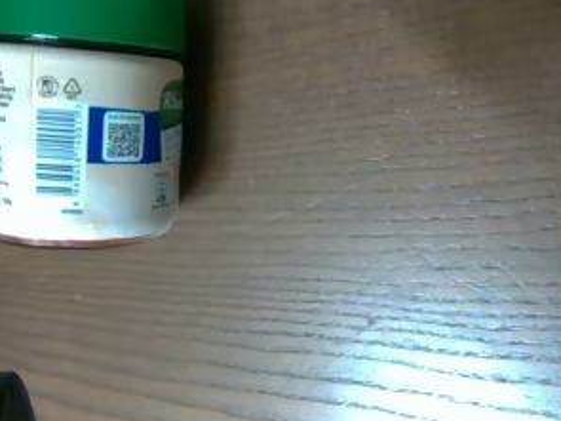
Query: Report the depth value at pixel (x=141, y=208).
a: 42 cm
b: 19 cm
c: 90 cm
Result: b
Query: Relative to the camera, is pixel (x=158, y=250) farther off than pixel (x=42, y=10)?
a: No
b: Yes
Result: b
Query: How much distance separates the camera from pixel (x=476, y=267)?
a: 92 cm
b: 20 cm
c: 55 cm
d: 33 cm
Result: b
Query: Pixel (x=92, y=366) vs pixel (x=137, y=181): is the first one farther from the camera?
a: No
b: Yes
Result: b
